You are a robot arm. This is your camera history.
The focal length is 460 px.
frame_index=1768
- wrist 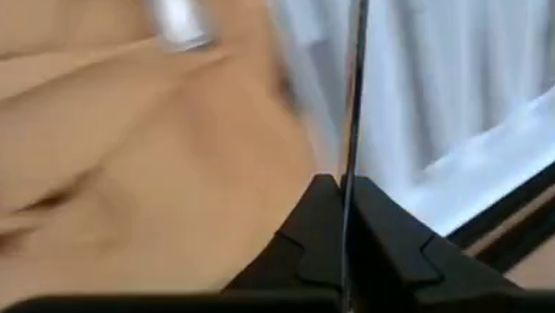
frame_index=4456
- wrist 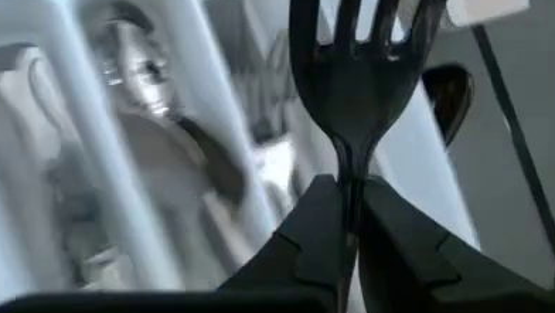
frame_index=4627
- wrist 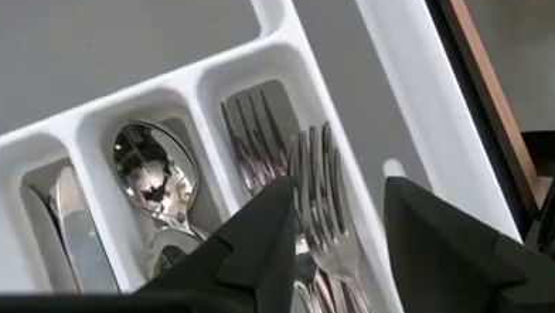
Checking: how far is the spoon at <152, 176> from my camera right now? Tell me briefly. 234 millimeters.
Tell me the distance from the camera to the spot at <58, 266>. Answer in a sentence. It's about 253 millimeters away.
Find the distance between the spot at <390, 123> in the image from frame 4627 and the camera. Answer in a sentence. Its depth is about 262 millimeters.
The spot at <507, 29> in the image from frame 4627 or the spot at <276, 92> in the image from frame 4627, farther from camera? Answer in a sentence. That's the spot at <507, 29> in the image from frame 4627.
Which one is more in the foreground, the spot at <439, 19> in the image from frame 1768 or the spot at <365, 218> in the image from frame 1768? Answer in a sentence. The spot at <365, 218> in the image from frame 1768 is closest.
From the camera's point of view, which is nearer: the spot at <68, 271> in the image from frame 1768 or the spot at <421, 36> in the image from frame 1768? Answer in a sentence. The spot at <68, 271> in the image from frame 1768 is nearer.
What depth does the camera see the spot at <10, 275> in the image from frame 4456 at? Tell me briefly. 218 millimeters.
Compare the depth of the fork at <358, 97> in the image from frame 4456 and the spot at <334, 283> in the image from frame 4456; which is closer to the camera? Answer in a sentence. The spot at <334, 283> in the image from frame 4456 is closer.
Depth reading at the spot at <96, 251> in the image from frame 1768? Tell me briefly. Around 205 millimeters.
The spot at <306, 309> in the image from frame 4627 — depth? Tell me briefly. 241 millimeters.
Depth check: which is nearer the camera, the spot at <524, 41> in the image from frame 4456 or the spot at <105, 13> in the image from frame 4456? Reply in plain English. The spot at <105, 13> in the image from frame 4456, it seems.
